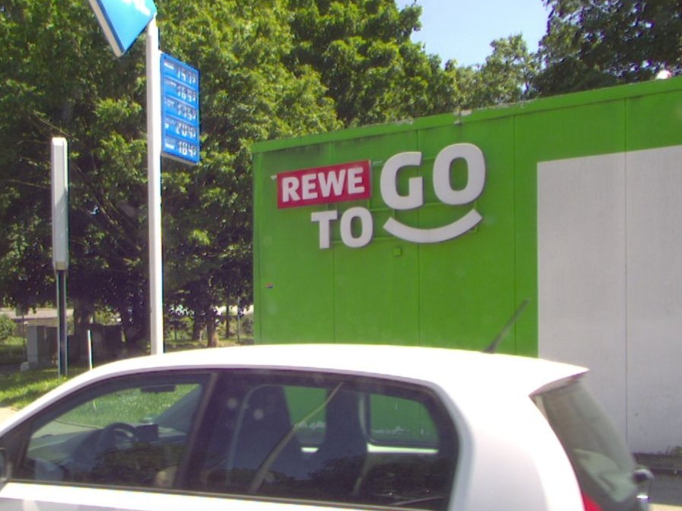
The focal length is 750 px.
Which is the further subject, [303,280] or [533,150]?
[303,280]

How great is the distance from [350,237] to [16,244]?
15.2 m

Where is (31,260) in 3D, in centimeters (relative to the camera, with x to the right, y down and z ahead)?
(-985, 6, 2281)

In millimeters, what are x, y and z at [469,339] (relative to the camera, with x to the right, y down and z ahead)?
(1469, 960, 9119)

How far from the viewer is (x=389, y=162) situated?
379 inches

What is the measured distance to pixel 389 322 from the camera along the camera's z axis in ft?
31.1

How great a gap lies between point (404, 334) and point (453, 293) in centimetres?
76

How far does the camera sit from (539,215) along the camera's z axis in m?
8.92

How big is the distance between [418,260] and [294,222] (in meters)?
1.73

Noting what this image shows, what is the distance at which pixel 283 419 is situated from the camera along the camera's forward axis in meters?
2.69

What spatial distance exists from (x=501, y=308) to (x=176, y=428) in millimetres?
5587

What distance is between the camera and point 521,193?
29.6 ft

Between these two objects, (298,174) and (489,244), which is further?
(298,174)

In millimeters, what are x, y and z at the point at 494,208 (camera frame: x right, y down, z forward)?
(1715, -498, 9094)

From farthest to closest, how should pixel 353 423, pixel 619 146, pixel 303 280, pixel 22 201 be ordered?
pixel 22 201
pixel 303 280
pixel 619 146
pixel 353 423

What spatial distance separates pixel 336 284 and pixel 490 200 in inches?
81.8

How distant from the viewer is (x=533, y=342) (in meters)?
8.84

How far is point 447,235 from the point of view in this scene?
30.0 feet

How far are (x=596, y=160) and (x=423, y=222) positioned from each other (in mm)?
1918

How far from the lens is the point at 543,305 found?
883 cm

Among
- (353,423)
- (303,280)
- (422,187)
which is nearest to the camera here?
(353,423)

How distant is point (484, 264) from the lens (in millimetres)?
9111
